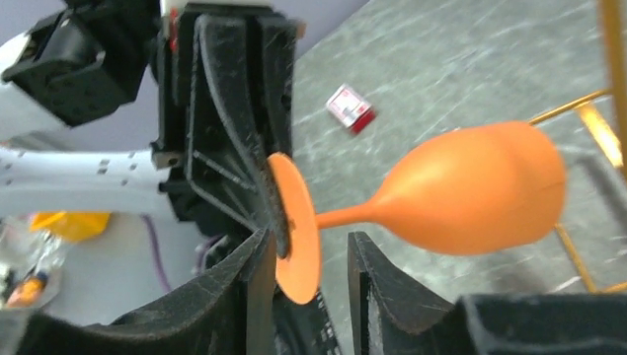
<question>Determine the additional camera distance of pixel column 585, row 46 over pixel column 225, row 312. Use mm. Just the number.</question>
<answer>328</answer>
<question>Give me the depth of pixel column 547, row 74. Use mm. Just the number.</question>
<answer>418</answer>
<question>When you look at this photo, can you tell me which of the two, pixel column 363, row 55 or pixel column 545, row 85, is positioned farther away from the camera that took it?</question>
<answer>pixel column 363, row 55</answer>
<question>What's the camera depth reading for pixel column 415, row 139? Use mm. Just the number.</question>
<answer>476</answer>
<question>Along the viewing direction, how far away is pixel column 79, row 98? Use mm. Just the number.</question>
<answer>303</answer>
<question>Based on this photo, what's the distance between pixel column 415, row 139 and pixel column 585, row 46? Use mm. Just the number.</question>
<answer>186</answer>
